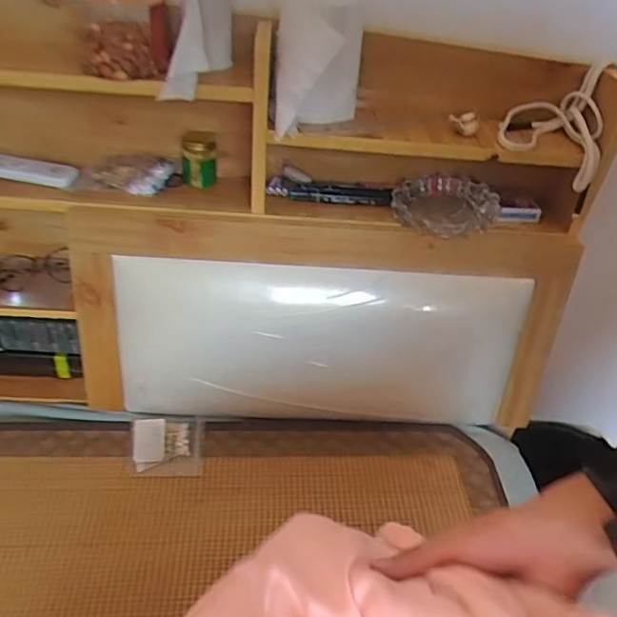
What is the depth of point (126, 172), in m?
0.700
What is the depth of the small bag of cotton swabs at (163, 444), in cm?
77.4
